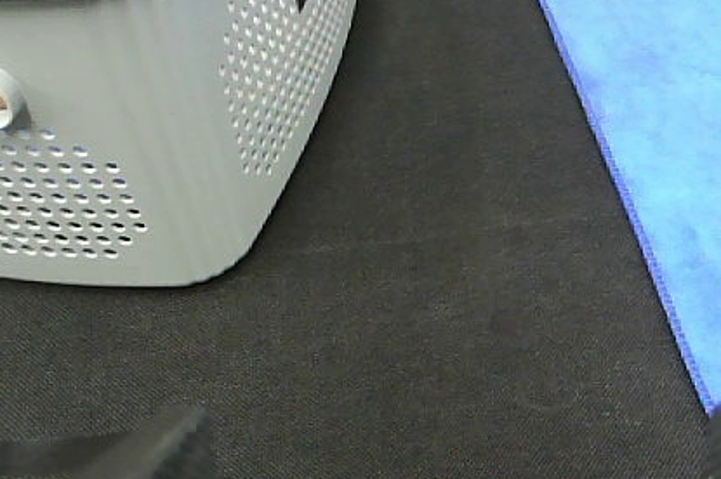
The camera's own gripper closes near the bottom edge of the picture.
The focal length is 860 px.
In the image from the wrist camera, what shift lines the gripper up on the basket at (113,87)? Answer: Left 13 centimeters / up 1 centimeter
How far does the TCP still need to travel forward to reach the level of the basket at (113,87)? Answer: 24 centimeters
